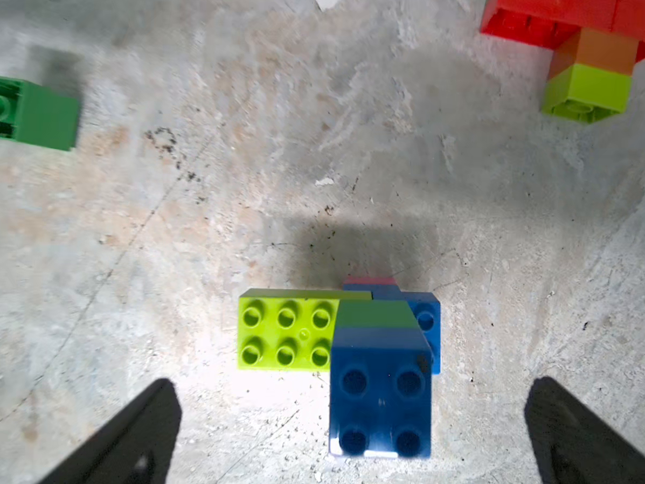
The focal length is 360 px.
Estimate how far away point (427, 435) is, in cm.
10.9
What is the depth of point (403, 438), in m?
0.11
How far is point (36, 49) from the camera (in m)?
0.24
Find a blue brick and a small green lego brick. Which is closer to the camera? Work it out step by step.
Blue brick: at (380, 421), depth ≈ 11.0 cm
Small green lego brick: at (13, 109), depth ≈ 20.1 cm
Comparison: 11.0 < 20.1
Closer to the camera: blue brick
